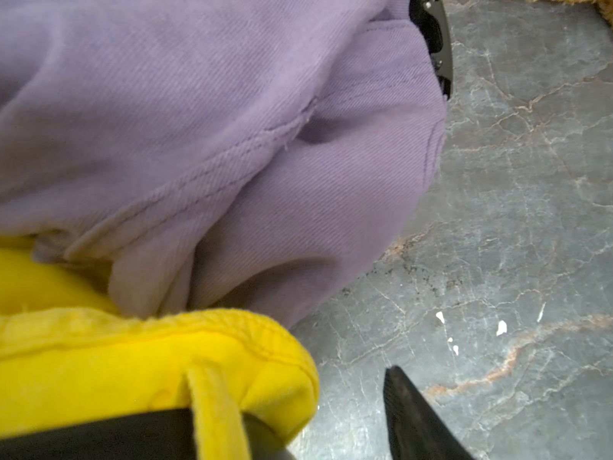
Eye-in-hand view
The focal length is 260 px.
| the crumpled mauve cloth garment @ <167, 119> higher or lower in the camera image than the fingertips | Higher |
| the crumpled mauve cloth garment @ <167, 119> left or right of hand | Left |
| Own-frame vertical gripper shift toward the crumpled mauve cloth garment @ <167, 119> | Up |
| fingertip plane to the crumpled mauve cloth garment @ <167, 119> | 3.4 cm |
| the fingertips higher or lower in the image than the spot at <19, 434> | Higher |
